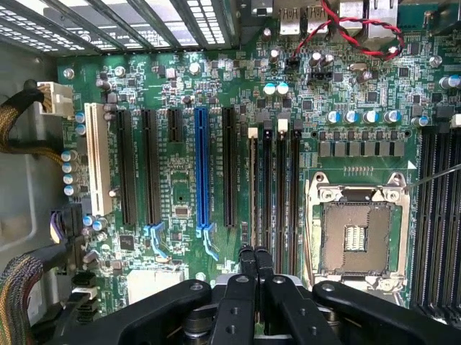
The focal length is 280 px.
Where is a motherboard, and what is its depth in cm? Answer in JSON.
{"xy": [202, 154], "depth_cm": 21.2}
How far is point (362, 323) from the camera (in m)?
0.090
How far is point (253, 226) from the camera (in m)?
0.222
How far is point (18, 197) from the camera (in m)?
0.196
